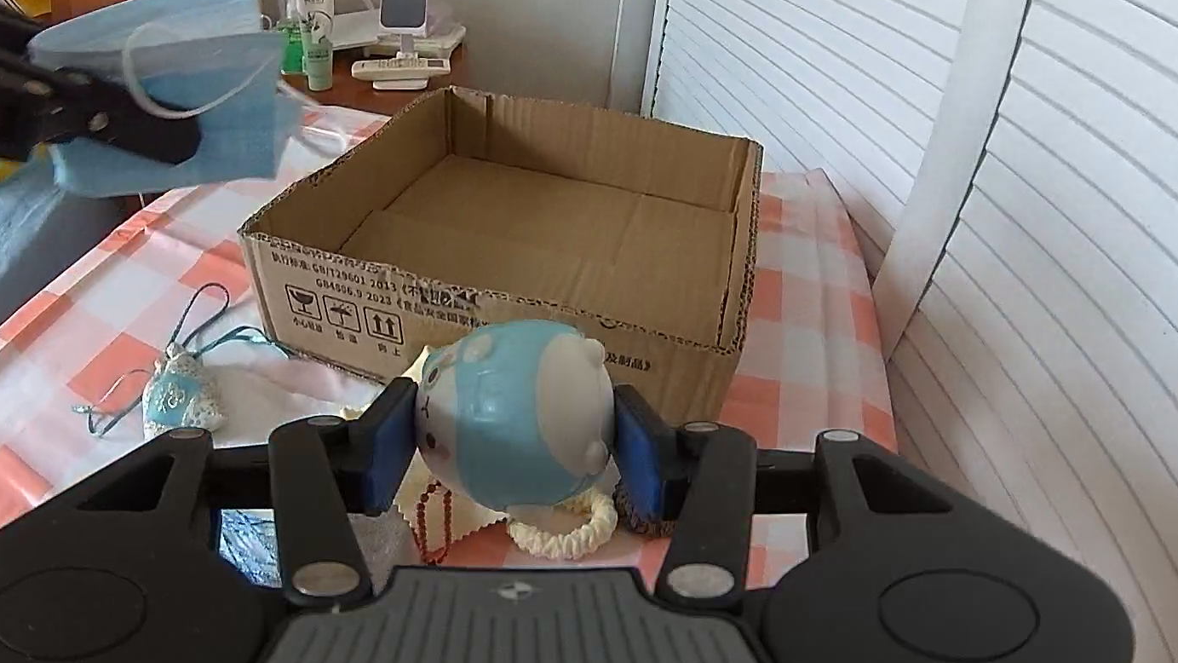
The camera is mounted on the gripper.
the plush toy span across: 40 millimeters
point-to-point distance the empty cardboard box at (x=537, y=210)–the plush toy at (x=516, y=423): 353 millimeters
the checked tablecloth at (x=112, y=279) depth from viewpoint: 390 millimeters
